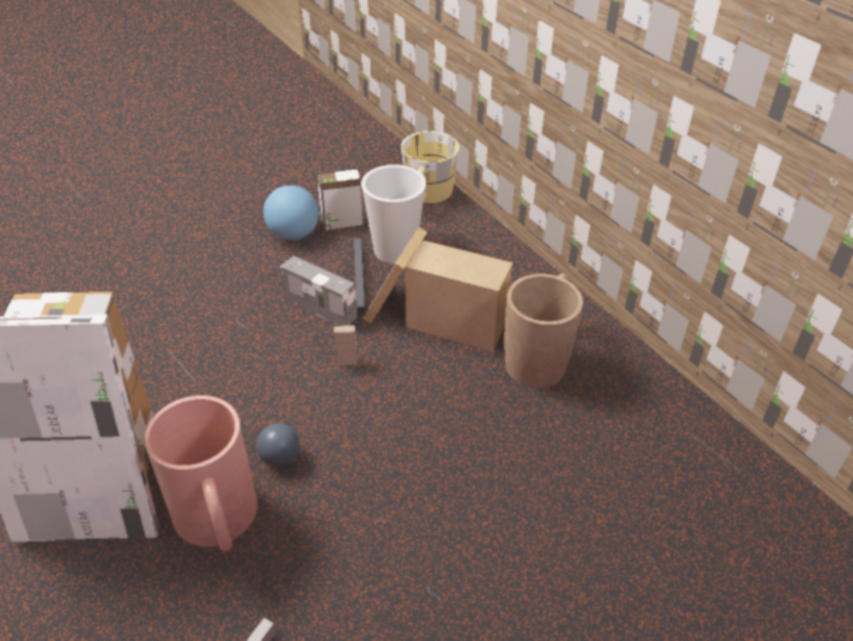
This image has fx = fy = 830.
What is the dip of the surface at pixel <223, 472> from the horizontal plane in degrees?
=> ~90 degrees
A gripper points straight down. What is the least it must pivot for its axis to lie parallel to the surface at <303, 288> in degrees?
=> ~0 degrees
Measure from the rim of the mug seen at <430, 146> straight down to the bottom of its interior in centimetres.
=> ~6 cm
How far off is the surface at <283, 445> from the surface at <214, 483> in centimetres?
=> ~11 cm
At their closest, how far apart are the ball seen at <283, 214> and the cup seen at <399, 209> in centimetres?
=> ~7 cm
